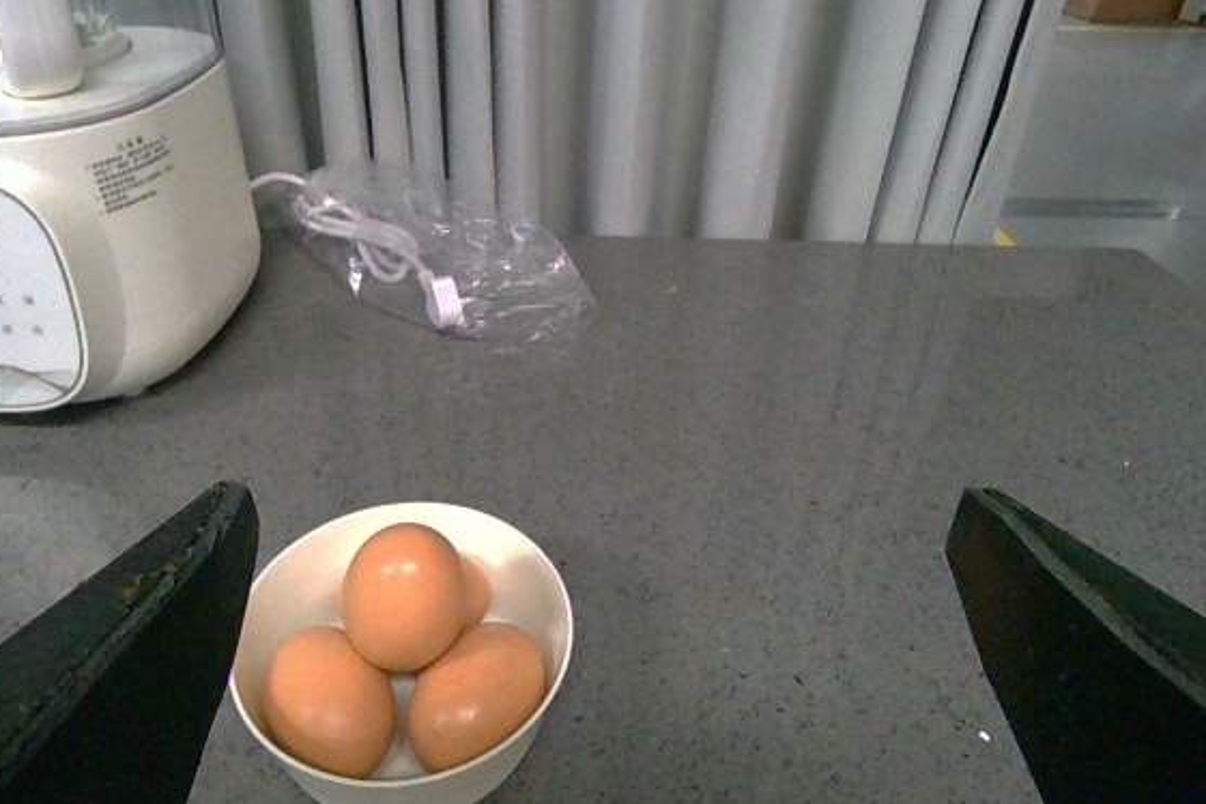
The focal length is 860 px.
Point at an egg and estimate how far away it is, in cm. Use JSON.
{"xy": [486, 684], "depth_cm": 28.1}
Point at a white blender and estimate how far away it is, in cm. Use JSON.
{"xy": [48, 237], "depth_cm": 39.1}
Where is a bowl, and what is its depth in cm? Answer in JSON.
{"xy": [295, 587], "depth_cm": 32.3}
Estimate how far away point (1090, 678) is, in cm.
7.8
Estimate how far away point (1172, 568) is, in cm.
38.2
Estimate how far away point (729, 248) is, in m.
0.663
